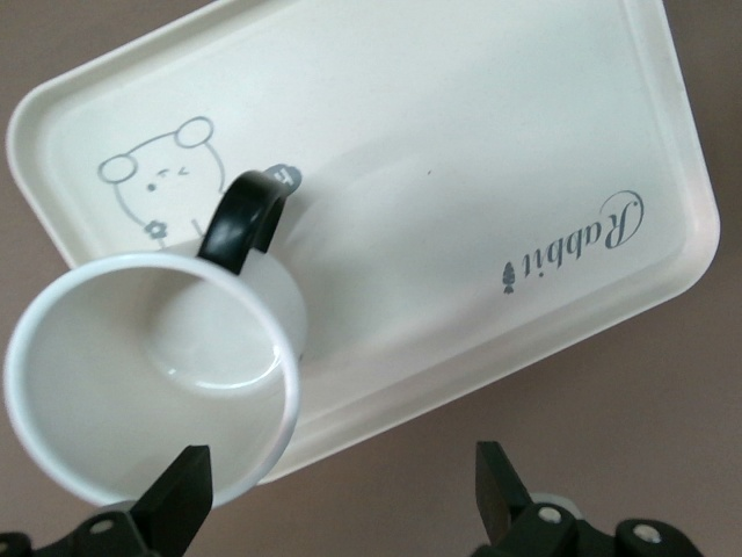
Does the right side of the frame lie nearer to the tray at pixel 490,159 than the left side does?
Yes.
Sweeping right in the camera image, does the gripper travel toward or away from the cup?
Away from.
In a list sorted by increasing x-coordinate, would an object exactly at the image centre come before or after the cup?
After.
